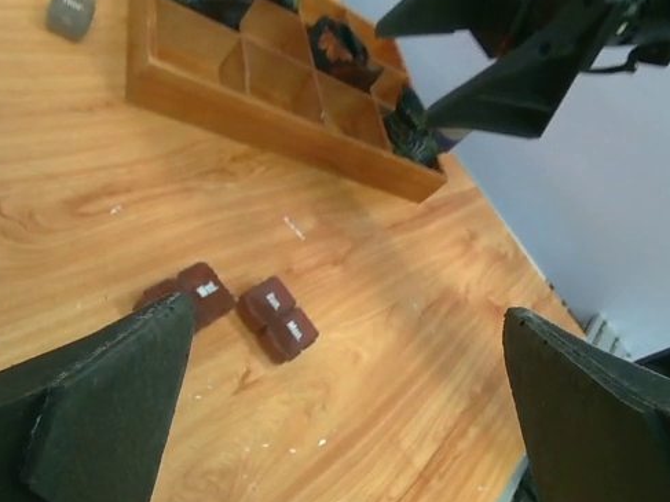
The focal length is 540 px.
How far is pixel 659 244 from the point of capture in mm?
736

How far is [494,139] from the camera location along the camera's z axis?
2.721ft

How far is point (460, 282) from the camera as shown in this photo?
60.5 centimetres

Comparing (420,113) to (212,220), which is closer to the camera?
(212,220)

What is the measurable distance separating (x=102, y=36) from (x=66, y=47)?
4.0cm

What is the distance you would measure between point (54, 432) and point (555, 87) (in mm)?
321

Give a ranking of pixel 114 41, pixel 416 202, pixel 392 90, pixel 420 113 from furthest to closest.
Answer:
1. pixel 392 90
2. pixel 416 202
3. pixel 420 113
4. pixel 114 41

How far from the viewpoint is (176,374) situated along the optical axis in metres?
0.140

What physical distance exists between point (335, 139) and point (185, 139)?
5.53 inches

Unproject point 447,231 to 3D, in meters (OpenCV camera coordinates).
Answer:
(0.137, -0.023, 0.649)

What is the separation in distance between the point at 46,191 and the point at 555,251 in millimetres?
711

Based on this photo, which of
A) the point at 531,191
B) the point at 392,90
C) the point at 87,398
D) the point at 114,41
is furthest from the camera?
the point at 531,191

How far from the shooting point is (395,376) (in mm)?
463

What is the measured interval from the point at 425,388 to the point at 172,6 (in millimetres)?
400

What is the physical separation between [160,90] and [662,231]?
2.210ft

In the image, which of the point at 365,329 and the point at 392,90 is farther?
the point at 392,90

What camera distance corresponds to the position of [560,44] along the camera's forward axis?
293 mm

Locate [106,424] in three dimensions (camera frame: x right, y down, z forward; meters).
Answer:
(-0.042, 0.032, 0.101)

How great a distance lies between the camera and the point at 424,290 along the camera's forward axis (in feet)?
1.819

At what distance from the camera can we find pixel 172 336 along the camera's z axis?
0.136 meters

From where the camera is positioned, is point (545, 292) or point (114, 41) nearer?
point (114, 41)

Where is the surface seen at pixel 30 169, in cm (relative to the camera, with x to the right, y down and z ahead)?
(-19.9, -5.3, 35.4)

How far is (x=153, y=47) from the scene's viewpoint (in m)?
0.416
